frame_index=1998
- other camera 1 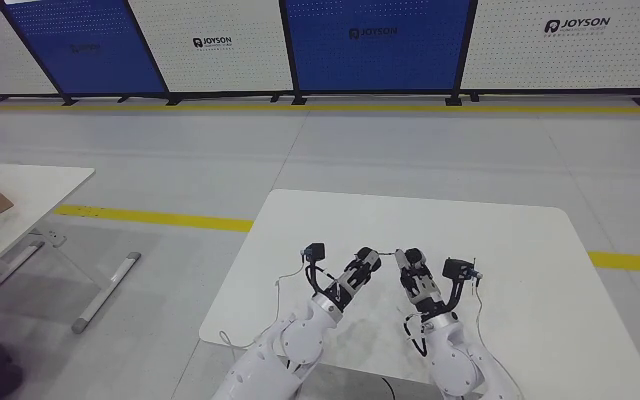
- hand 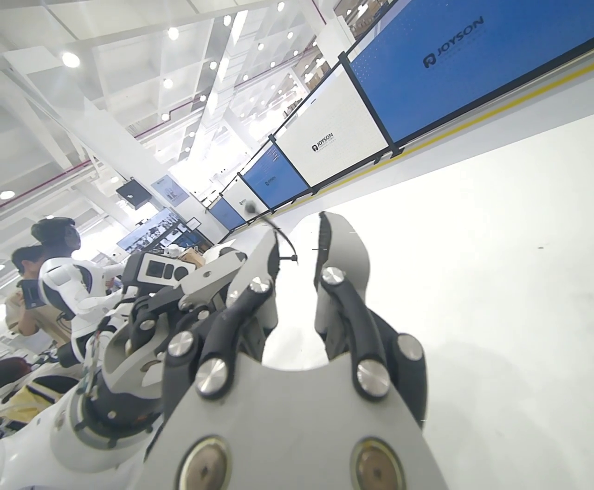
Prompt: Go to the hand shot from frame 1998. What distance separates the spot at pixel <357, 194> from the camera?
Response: 2.09 m

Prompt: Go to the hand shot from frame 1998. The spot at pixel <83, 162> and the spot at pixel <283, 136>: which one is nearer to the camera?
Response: the spot at pixel <283, 136>

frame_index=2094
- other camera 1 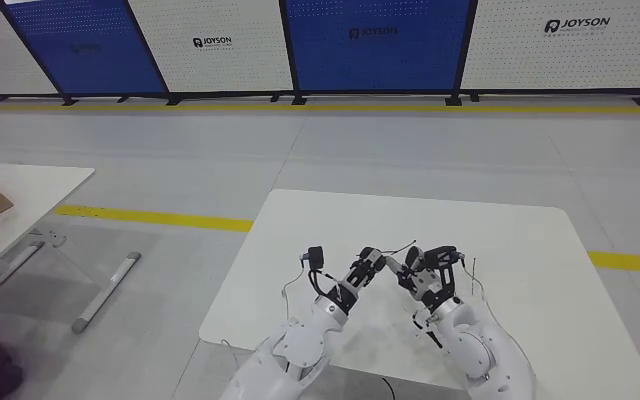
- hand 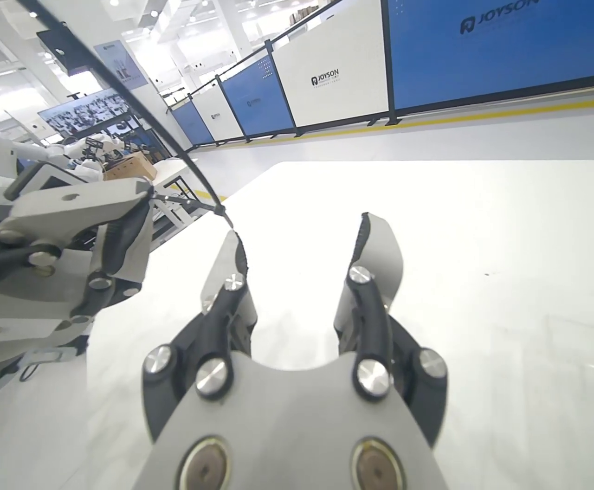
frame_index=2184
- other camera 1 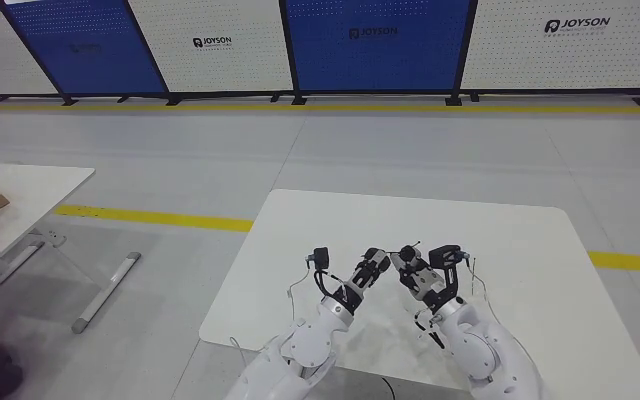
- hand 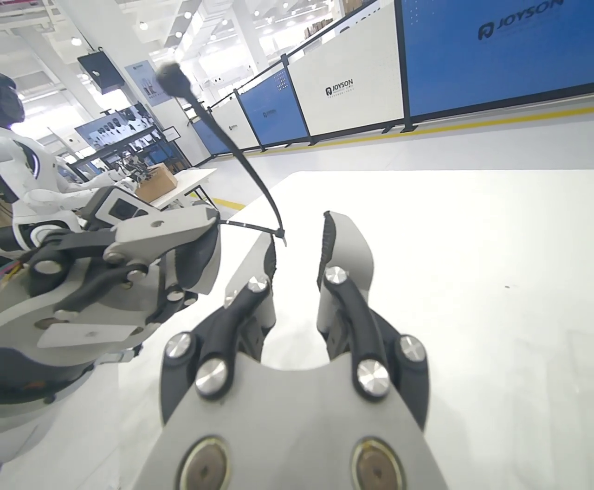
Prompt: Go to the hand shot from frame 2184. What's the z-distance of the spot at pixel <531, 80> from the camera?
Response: 1.48 m

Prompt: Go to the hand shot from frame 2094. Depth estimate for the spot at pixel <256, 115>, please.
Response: 3.04 m

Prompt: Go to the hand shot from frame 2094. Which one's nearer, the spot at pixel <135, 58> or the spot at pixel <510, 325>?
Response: the spot at pixel <510, 325>

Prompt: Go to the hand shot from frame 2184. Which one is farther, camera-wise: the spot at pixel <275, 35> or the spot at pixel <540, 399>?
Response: the spot at pixel <275, 35>

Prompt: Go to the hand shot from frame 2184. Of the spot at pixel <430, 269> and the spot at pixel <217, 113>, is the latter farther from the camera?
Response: yes

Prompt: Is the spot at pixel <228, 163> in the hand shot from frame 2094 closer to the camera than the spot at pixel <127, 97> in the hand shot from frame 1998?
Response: yes

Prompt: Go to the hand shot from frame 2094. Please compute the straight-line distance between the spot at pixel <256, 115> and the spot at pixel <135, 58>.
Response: 2.65 m

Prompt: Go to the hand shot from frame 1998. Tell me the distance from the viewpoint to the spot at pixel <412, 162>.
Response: 1.83 m

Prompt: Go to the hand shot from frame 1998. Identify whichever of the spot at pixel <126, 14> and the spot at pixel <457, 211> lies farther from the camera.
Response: the spot at pixel <126, 14>

